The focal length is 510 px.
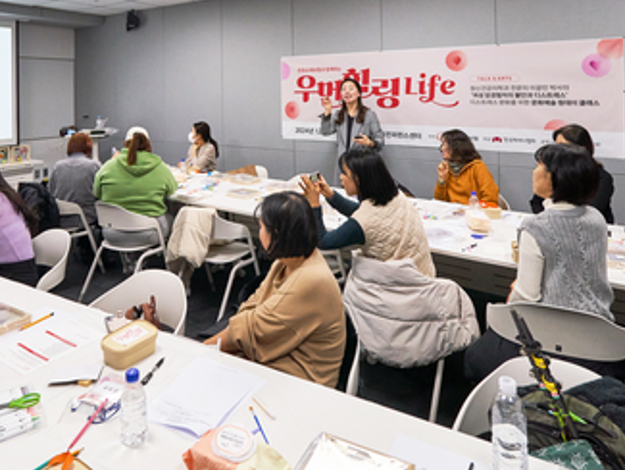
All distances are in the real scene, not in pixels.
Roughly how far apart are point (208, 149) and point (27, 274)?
3172mm

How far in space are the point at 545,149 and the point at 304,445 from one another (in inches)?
64.2

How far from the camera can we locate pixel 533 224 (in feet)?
7.36

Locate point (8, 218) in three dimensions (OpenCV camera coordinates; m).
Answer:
(-1.73, -0.09, 2.68)

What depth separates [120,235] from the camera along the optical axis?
387cm

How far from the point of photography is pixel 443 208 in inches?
154

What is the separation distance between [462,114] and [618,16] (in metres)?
1.39

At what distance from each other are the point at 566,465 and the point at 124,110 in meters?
7.40

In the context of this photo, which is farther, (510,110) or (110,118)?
(110,118)

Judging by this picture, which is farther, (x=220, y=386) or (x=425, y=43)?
(x=425, y=43)

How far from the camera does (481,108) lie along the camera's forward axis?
4947 millimetres

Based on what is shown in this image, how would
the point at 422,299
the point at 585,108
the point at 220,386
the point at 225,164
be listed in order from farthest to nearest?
the point at 225,164 > the point at 585,108 > the point at 422,299 > the point at 220,386

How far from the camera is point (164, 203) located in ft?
13.3

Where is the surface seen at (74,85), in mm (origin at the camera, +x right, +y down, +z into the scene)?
(-3969, -2461, 7782)

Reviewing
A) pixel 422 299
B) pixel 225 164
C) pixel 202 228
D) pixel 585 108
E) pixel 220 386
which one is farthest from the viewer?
pixel 225 164

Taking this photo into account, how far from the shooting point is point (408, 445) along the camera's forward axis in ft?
4.32

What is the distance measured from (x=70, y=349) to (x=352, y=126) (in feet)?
13.5

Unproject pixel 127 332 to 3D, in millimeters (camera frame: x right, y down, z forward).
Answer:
(-630, 321, 1670)

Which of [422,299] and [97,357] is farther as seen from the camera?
[422,299]

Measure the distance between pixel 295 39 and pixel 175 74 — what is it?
1970 mm

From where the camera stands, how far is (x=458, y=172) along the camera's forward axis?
4240mm

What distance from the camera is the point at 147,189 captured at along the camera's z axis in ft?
12.6

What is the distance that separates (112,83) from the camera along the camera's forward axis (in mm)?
7391
